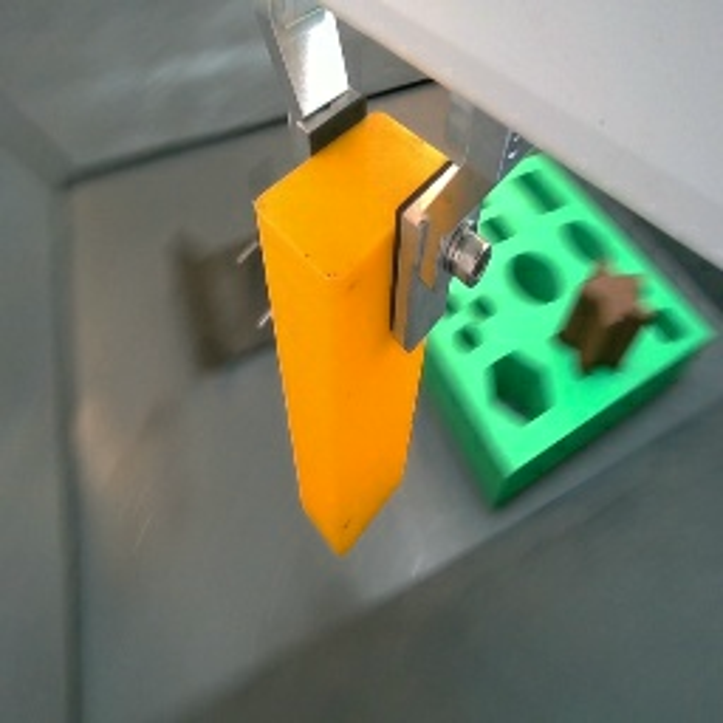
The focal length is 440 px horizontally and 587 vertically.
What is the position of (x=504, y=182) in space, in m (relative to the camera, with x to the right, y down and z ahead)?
(0.166, -0.148, 0.483)

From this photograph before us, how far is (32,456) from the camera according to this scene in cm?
35.0

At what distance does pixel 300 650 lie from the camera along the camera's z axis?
307 mm

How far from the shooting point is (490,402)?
0.35 metres

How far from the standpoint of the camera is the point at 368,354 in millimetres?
144

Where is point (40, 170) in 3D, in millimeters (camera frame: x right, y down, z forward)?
(-383, -176, 536)

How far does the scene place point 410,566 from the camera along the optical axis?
1.113 ft

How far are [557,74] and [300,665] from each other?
302 millimetres

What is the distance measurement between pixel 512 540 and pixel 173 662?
25.3 centimetres

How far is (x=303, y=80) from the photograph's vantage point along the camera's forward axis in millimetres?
126

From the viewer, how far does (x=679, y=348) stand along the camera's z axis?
1.239 ft

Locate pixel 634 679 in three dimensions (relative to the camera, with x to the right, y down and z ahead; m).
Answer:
(0.131, 0.112, 0.204)

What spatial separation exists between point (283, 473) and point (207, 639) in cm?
10.9

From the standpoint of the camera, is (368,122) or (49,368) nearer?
(368,122)

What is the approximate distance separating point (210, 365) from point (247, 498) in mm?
113

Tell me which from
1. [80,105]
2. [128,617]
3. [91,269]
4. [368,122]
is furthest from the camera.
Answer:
[80,105]

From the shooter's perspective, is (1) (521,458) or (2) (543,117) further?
(1) (521,458)

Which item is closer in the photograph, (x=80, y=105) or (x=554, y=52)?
(x=554, y=52)

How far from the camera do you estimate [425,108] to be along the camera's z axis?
0.64 meters

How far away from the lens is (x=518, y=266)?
44.0 centimetres

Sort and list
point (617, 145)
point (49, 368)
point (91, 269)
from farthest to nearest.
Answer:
point (91, 269) > point (49, 368) > point (617, 145)

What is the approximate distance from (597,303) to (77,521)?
430mm

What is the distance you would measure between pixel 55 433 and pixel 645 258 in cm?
61.9
